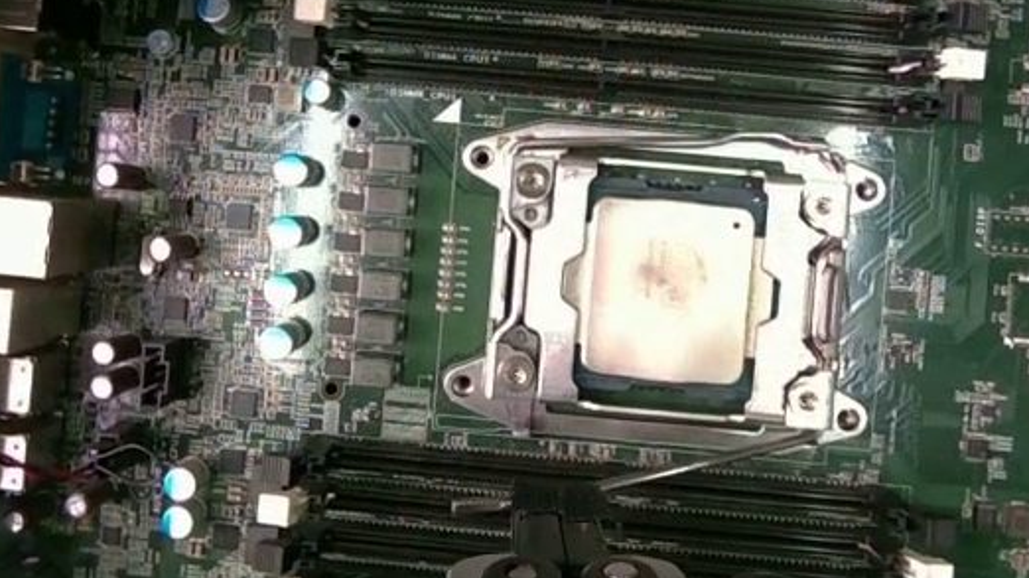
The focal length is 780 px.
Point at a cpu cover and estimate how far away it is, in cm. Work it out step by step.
Pixel: (539, 275)
Edge pixels: (496, 273), (843, 299)
Apparent span = √((843 − 496)² + (299 − 273)²) = 348 px
Actual span ≈ 8.3 cm
Distance = focal length × actual span / apparent span = 780 × 8.3 / 348 = 18.6 cm
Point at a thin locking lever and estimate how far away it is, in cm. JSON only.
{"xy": [673, 470], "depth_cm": 18.8}
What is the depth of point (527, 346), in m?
0.188
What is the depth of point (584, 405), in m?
0.186
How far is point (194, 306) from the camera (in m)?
0.194
